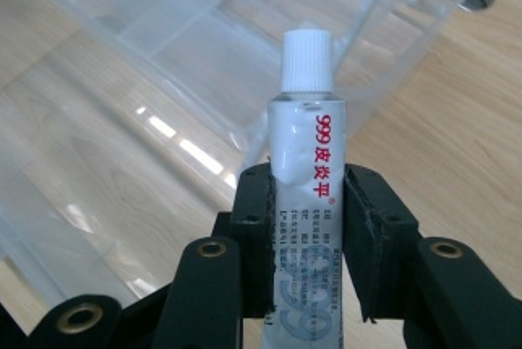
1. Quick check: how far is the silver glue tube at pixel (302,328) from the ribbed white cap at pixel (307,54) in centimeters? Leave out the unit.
7.5
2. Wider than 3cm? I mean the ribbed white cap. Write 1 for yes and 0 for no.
0
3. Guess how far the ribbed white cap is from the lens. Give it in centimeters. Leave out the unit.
9.9
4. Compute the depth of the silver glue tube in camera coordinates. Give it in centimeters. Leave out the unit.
9.4
